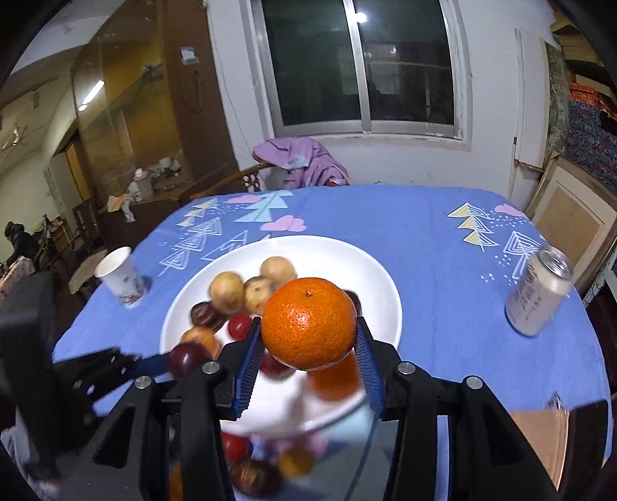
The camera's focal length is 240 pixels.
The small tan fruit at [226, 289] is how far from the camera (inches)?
9.2 in
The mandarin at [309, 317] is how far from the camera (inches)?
3.8 in
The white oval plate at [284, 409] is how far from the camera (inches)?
6.8 in
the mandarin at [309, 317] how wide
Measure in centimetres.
4.3 cm
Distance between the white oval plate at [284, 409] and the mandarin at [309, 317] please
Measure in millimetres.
128 mm
